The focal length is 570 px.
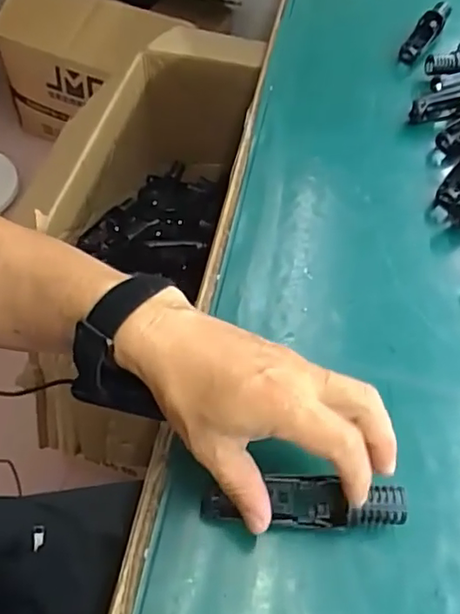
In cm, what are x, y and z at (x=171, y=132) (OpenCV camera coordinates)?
(-9.8, -29.6, 97.2)

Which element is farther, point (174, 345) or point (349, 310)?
point (349, 310)

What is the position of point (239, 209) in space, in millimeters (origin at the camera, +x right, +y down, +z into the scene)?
(9, -89, 516)

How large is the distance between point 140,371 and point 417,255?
0.312 m

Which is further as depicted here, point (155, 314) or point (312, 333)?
point (312, 333)

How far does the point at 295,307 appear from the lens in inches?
18.09

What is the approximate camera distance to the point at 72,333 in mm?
339

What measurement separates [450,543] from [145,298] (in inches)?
9.82

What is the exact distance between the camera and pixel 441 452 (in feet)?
1.293

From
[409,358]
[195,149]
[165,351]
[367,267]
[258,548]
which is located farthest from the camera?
[195,149]

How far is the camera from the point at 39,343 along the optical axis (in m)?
0.370

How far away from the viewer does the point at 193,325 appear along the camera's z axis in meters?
0.328

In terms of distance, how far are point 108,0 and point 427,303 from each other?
56.16 inches

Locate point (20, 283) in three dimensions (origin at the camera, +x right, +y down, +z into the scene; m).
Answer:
(-0.122, -0.014, 0.343)

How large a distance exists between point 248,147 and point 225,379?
32.7cm

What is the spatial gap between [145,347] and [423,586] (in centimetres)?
22.6

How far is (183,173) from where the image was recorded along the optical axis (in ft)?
3.465

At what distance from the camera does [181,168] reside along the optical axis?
1.046 metres

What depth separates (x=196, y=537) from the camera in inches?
13.89

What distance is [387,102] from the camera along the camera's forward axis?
25.64 inches

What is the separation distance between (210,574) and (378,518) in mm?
107

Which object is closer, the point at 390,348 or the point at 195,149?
the point at 390,348

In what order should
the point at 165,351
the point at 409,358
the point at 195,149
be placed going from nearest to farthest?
1. the point at 165,351
2. the point at 409,358
3. the point at 195,149
